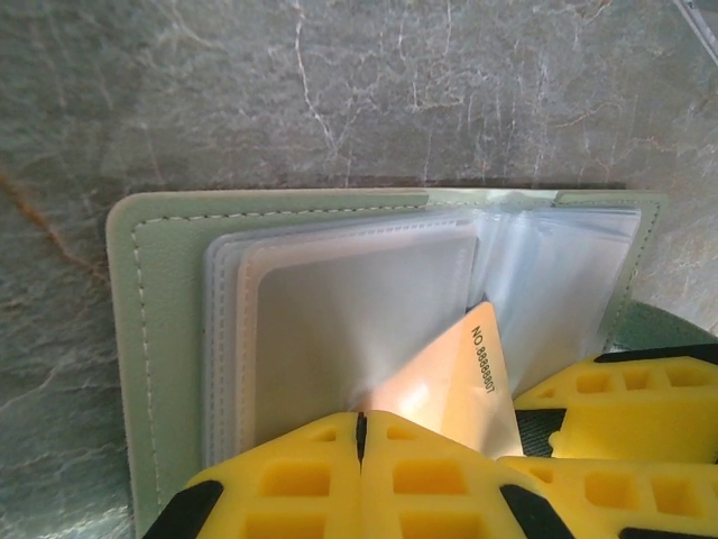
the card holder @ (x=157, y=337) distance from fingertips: 1.9 in
